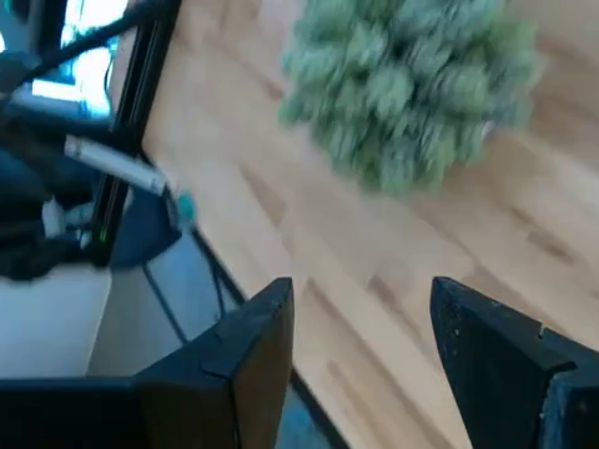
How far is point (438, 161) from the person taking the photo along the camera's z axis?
0.681ft

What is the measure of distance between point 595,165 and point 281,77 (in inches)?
12.21

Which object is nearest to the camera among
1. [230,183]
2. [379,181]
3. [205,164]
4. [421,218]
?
[379,181]

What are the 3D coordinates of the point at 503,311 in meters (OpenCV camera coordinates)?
(0.042, 0.018, 0.081)

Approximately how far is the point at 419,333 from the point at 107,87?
0.704 meters

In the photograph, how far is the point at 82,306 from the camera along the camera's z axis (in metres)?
3.200

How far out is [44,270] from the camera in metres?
0.725

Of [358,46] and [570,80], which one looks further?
[570,80]

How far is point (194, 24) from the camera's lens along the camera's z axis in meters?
0.561

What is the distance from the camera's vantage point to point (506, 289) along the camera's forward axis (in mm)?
276

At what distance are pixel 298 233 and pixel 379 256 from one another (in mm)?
104

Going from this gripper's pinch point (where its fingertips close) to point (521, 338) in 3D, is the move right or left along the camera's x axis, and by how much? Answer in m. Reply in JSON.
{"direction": "right", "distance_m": 0.020}

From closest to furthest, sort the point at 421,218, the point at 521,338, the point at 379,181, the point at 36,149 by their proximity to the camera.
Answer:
1. the point at 521,338
2. the point at 379,181
3. the point at 421,218
4. the point at 36,149

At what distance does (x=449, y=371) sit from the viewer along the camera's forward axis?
89 mm

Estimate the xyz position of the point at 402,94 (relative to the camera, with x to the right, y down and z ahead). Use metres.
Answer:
(0.049, -0.062, 0.188)

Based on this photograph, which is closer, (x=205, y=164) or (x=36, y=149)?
(x=36, y=149)

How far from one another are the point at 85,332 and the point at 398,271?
3.597m

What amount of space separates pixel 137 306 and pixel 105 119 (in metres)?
2.464

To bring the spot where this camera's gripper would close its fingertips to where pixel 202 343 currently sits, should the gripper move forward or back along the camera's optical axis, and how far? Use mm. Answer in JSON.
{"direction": "back", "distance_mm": 39}

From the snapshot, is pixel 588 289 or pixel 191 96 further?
pixel 191 96

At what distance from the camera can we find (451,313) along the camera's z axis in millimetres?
88

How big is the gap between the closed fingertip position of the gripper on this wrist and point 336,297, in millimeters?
289

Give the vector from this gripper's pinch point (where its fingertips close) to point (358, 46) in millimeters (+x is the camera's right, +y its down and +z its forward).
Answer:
(11, -106, 89)

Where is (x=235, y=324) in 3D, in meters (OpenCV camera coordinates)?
(-0.012, 0.019, 0.077)

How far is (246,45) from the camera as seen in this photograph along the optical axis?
0.479m

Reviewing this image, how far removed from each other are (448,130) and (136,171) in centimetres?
54.0

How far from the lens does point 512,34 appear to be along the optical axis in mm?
184
